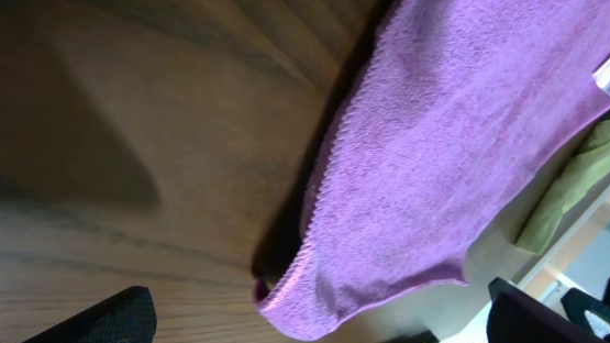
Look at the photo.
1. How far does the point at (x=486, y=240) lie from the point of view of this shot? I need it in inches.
Close to 17.0in.
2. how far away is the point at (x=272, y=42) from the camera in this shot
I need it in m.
Its depth is about 0.104m.
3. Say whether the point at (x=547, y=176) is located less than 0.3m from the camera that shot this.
No.
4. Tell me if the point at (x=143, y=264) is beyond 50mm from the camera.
Yes.
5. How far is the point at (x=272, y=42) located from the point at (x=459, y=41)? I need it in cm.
8.5cm or so.
